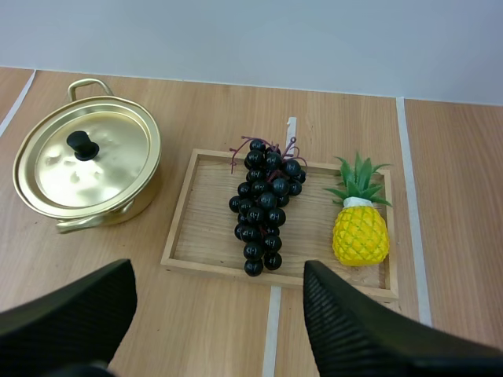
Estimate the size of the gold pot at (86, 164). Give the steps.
Physical size: about 16.6 cm
Edges: (48, 216), (142, 106)
Apparent size = sqrt((142 - 48)^2 + (216 - 106)^2) = 145 px
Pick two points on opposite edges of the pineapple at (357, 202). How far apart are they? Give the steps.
Physical size: about 12.6 cm
Edges: (356, 155), (360, 265)
Apparent size = sqrt((360 - 356)^2 + (265 - 155)^2) = 110 px
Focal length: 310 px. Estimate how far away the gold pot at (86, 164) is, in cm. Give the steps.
Depth = focal length * physical size / apparent size = 310 * 16.6 / 145 = 35.5 cm
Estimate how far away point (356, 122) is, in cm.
45.5
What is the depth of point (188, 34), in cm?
42.5
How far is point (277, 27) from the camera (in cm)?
39.7
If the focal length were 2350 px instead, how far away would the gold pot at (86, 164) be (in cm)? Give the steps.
Depth = focal length * physical size / apparent size = 2350 * 16.6 / 145 = 269.0 cm
